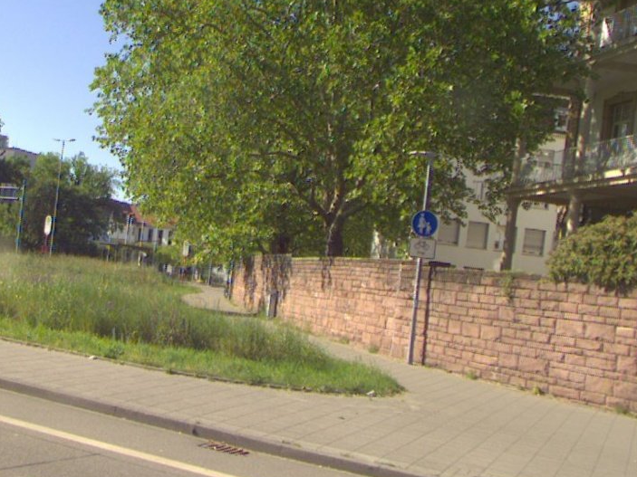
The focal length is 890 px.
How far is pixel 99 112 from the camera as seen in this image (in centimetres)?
4485

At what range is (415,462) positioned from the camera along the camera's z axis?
951cm

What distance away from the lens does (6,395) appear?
33.1 ft

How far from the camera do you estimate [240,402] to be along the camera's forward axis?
11.5m

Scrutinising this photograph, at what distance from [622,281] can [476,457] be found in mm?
7803

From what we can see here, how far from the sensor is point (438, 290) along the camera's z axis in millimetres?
21022

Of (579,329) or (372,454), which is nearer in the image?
(372,454)

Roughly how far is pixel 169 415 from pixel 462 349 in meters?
11.2

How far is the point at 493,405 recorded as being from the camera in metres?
15.6

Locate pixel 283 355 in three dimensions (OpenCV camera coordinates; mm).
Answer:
(-618, 1895, 15354)

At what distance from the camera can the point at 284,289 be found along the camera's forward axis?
31909mm

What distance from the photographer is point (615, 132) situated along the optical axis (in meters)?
39.1

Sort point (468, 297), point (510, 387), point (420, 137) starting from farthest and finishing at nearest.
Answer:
point (420, 137), point (468, 297), point (510, 387)

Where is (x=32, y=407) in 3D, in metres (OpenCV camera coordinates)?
(-3.12, 1.80, 9.43)

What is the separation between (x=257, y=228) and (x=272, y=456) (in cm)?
2822

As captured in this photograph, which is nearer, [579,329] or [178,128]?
[579,329]

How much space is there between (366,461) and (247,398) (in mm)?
3028

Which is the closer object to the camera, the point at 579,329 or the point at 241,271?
the point at 579,329

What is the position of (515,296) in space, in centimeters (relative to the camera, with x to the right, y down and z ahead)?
(372, 112, 1905)

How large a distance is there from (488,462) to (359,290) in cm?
1449

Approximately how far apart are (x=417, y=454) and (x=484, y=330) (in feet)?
33.0

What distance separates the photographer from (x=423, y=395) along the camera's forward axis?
15342 mm

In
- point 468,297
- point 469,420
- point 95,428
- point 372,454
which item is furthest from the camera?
point 468,297
